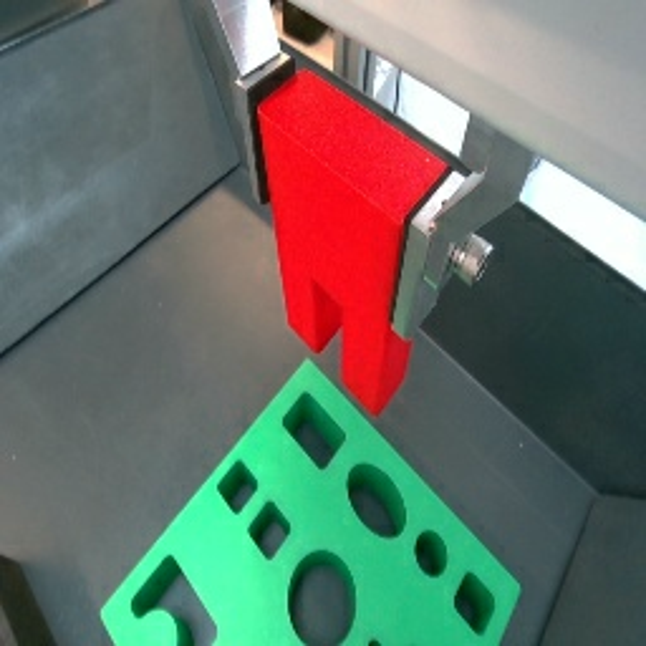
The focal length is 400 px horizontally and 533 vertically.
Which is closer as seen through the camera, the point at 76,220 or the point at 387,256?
the point at 387,256

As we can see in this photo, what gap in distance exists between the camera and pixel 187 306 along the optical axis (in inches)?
18.84

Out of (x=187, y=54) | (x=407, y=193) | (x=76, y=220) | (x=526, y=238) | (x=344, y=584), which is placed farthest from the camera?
(x=187, y=54)

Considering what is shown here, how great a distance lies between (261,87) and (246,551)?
271mm

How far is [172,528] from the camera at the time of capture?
1.055 feet

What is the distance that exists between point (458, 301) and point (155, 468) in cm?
33.4

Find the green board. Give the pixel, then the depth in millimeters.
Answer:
[405, 601], 303 millimeters

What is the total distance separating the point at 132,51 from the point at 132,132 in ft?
0.232

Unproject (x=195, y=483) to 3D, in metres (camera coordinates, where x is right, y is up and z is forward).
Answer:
(-0.119, -0.119, 0.388)

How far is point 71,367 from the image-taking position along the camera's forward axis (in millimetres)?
439

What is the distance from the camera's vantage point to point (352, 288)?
0.144 meters

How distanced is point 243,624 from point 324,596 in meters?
0.084

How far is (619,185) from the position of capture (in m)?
0.062

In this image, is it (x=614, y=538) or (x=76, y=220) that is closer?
(x=614, y=538)

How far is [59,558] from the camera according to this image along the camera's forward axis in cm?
35.5

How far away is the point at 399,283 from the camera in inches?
4.98

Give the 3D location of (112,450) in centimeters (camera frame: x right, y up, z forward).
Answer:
(-20.8, -9.8, 39.9)

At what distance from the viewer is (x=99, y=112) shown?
0.473m
